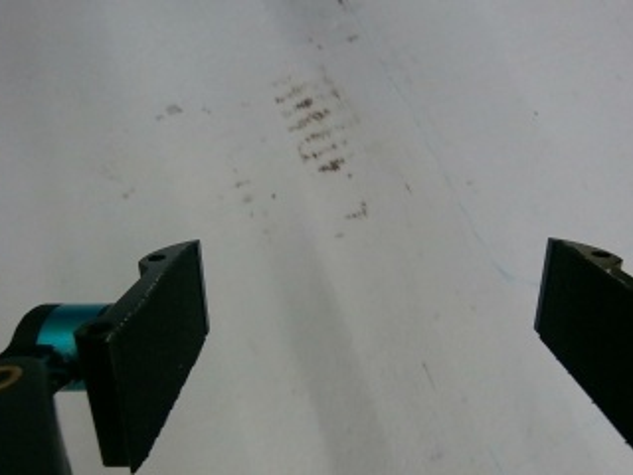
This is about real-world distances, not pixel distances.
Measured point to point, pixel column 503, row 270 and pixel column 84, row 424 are 23.8 cm apart.
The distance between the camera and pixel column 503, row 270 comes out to 24.8 cm.
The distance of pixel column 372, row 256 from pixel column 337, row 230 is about 2.5 cm.
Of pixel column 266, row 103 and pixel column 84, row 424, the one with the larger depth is pixel column 266, row 103.
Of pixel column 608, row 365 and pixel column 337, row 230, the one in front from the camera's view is pixel column 608, row 365.
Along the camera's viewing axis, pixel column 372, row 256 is 24.6 cm out.
